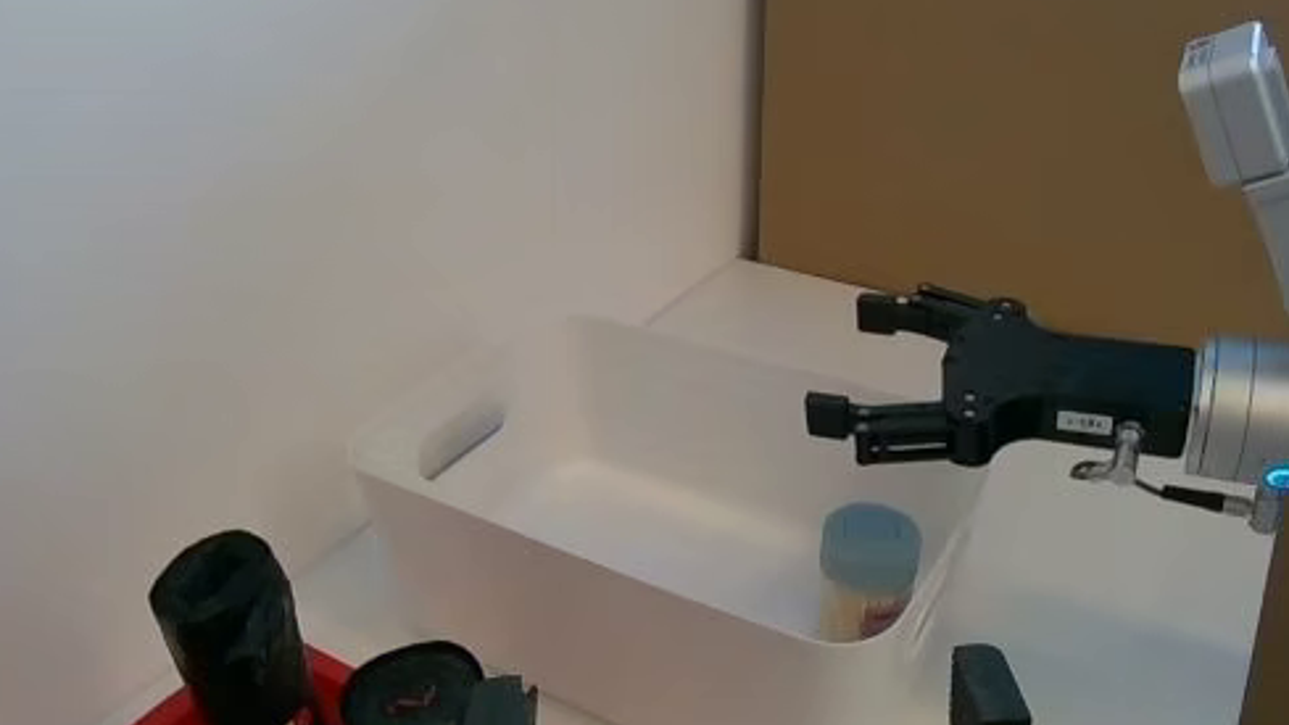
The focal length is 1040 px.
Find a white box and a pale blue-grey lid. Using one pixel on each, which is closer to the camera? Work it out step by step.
White box: at (602, 499), depth ≈ 66.7 cm
Pale blue-grey lid: at (871, 541), depth ≈ 50.8 cm
Depths: 50.8 < 66.7
Closer to the camera: pale blue-grey lid
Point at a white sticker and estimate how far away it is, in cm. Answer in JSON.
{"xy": [1089, 423], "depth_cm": 41.0}
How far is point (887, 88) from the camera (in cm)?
84.6
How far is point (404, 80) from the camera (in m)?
0.59
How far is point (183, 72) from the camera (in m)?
0.47
